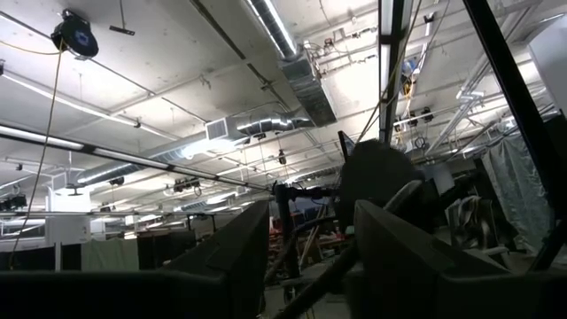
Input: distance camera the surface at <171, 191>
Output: I'd estimate 538.8 cm.
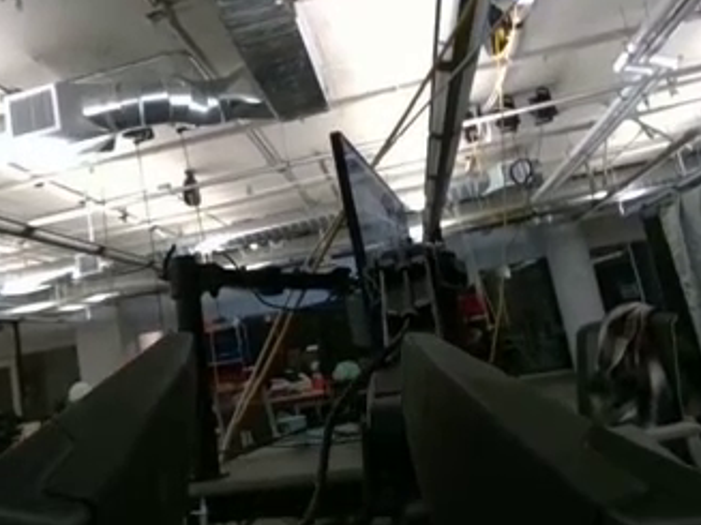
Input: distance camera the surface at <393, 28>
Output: I'd estimate 376.5 cm.
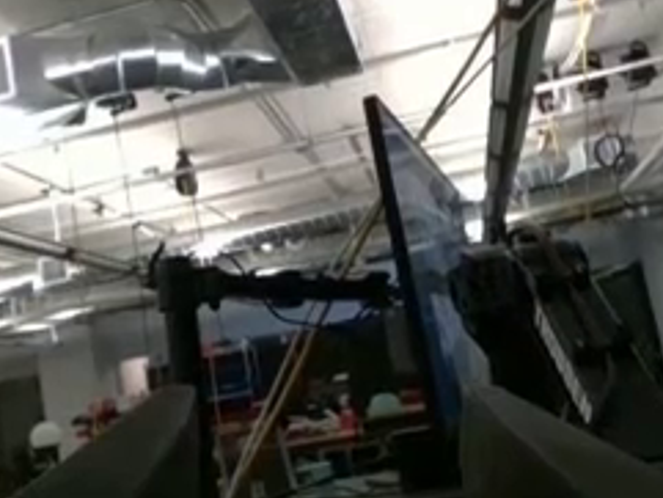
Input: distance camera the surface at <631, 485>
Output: I'd estimate 7.9 cm.
